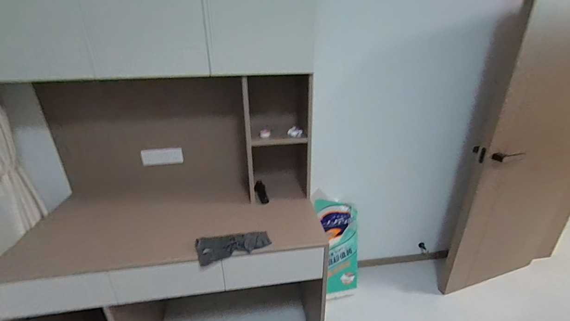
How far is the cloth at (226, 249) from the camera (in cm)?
99.6
